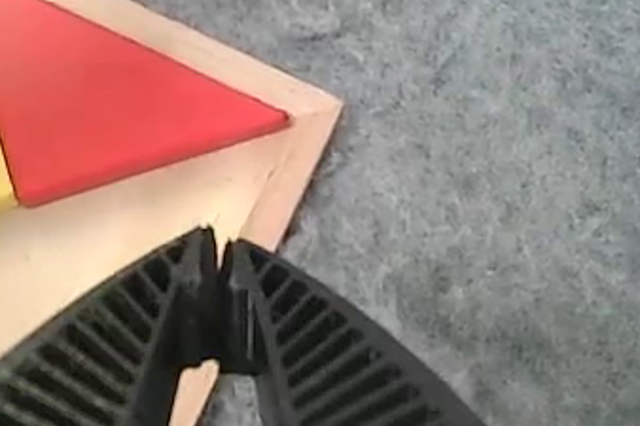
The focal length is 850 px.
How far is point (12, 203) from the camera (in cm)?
20.5
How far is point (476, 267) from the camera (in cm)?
21.6
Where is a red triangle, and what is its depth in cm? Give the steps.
Location: (95, 108)
Opposite edges: (46, 202), (124, 36)
Size in pixels = √((124 − 46)² + (202 − 36)²) = 183 px
Actual size ≈ 4.7 cm
Depth = focal length × actual size ÷ size in pixels = 850 × 4.7 ÷ 183 = 21.8 cm
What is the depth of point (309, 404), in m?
0.10
